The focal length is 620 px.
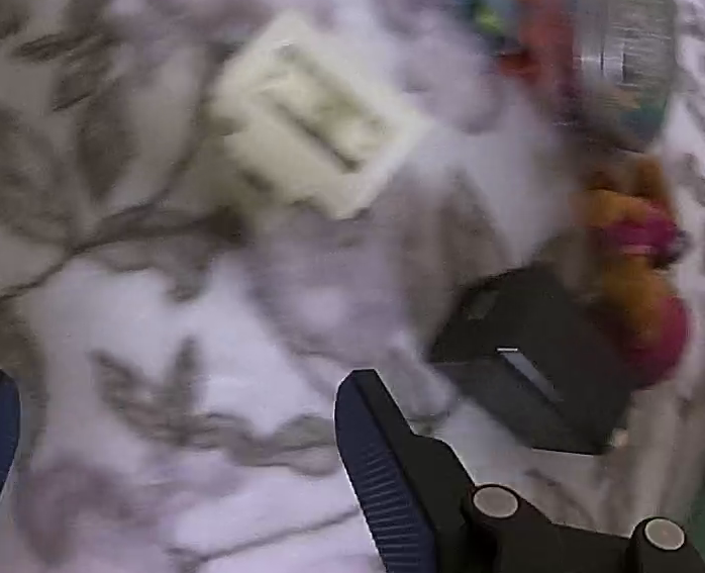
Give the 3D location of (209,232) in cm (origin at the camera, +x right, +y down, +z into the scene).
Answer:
(-4.0, -1.5, 16.9)

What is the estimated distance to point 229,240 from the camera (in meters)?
0.171

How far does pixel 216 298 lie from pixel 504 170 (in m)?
0.108

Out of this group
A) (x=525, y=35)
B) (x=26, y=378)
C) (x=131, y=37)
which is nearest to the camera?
(x=26, y=378)

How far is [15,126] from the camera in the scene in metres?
0.154

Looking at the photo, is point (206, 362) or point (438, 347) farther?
point (438, 347)

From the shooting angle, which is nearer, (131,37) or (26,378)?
(26,378)

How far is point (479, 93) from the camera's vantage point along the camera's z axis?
0.689 feet

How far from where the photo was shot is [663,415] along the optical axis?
0.217 meters

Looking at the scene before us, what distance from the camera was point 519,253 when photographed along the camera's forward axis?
0.204 m

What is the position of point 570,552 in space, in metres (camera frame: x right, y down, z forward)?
(0.034, 0.039, 0.083)

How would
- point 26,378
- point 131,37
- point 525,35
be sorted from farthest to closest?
point 525,35 > point 131,37 > point 26,378

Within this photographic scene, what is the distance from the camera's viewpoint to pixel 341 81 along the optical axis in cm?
15.8

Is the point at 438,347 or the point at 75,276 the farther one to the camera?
the point at 438,347

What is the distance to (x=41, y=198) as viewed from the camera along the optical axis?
0.154 meters

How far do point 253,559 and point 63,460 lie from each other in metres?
0.059

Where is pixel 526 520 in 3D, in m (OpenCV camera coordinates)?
(0.026, 0.033, 0.082)

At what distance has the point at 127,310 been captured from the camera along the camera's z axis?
158 mm

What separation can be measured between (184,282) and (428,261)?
74 mm

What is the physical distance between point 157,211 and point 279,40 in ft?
0.191

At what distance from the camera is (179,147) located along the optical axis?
0.170m

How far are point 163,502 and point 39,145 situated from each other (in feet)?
0.349

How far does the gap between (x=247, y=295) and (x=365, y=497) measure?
78 mm
